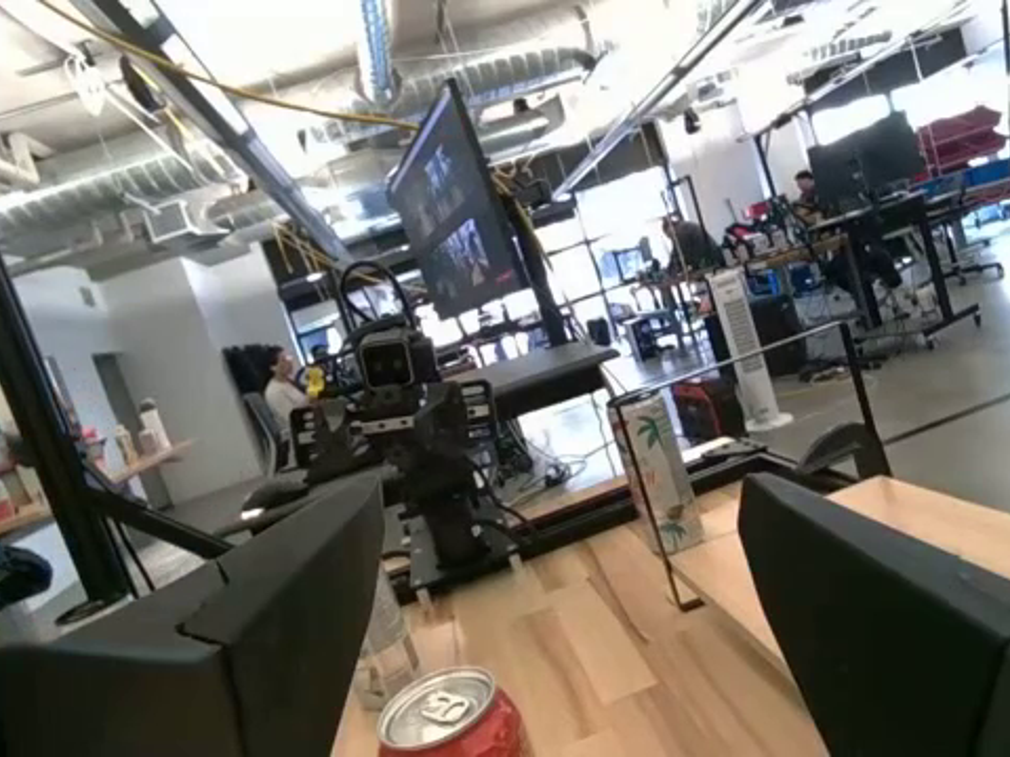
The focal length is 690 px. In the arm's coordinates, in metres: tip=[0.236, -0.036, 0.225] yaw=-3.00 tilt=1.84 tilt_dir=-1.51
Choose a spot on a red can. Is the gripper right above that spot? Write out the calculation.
Red can: at (453, 715)
Spot straight below the gripper: below the picture
Offset right in the picture ≈ -0.070 m
Offset up in the picture ≈ 0.165 m
Picture right, in the arm's axes = (cos(yaw), sin(yaw)) = (cos(-3.00), sin(-3.00)) = (-0.990, -0.141)
Picture up, in the arm's axes = (-sin(yaw), cos(yaw)) = (0.141, -0.990)
Move = offset right × picture right + offset up × picture up = -0.070 × (-0.990, -0.141) + 0.165 × (0.141, -0.990) = (0.093, -0.153) m
Target = tip + move = (0.236, -0.036) + (0.093, -0.153) = (0.329, -0.189) m
Length of the move = √(0.093² + (-0.153)²) = 0.179 m
Lined up (within 0.02 m)? 0.179 ≥ 0.02, so no
